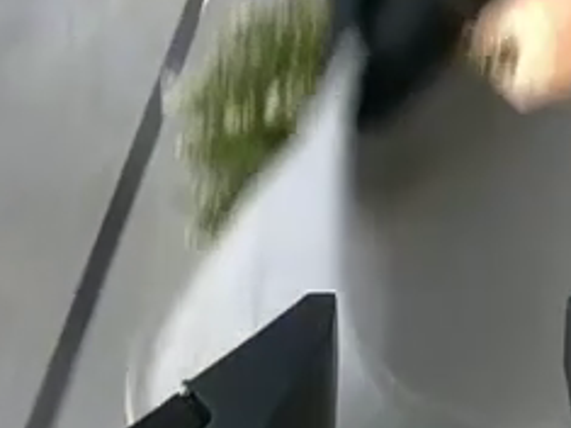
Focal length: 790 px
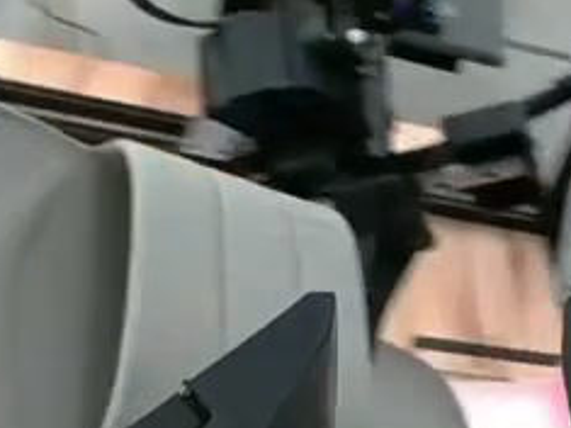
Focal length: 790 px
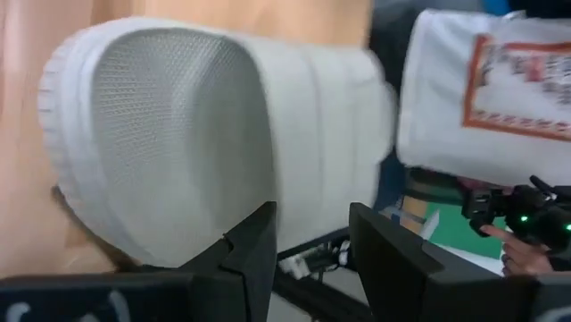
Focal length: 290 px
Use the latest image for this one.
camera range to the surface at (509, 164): 0.62 meters
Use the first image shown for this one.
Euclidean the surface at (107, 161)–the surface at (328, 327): 2.17 meters
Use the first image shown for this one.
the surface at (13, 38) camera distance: 2.74 meters
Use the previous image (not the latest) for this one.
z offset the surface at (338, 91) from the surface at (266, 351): 0.22 meters
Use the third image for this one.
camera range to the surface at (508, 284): 0.04 meters
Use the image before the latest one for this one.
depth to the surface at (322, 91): 0.30 meters
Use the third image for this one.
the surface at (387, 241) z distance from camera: 0.07 meters
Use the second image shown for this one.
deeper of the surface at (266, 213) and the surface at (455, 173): the surface at (455, 173)
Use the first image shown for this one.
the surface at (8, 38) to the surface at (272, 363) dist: 2.89 meters
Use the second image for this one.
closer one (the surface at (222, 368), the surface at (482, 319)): the surface at (222, 368)
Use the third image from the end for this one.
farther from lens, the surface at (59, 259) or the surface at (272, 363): the surface at (59, 259)
